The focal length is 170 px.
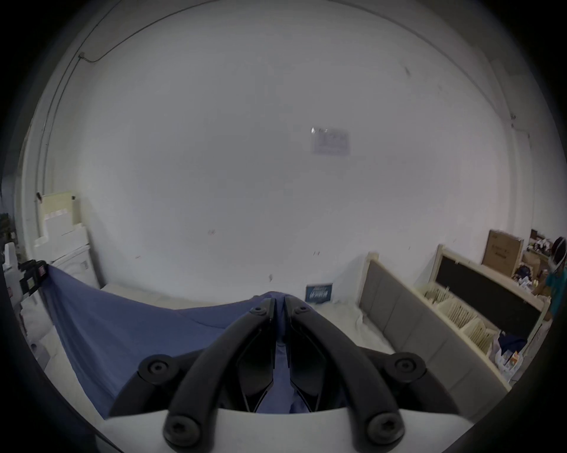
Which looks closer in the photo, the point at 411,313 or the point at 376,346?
the point at 411,313

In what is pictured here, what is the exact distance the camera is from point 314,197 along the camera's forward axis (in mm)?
899

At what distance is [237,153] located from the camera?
81.9cm

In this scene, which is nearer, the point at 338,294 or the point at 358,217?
the point at 358,217

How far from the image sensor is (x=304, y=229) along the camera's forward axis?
931 millimetres

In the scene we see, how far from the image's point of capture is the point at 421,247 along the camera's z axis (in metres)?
1.026

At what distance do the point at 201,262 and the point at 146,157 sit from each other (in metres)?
0.764

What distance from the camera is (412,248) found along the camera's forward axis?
1.018m

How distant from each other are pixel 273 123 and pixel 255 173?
29.6cm

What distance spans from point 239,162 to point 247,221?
324 millimetres

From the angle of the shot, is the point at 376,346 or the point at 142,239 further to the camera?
the point at 142,239

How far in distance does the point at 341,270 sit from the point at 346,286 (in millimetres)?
137

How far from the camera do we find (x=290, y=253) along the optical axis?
0.955 meters

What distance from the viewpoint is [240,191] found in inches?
34.05

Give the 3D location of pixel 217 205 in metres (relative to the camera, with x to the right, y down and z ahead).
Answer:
(-0.366, -0.120, 0.870)

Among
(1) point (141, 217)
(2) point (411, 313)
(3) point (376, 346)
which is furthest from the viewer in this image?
(1) point (141, 217)

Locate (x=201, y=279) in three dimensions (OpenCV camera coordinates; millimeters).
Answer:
(-519, 333, 946)

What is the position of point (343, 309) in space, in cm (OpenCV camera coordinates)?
(35.7, 49.8, 89.6)

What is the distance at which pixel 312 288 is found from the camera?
1.011 meters

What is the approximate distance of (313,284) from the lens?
100.5cm

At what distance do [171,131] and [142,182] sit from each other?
1.219 feet

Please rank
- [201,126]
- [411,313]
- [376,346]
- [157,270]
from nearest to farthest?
[411,313] < [376,346] < [201,126] < [157,270]

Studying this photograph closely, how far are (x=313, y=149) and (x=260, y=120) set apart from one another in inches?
12.81
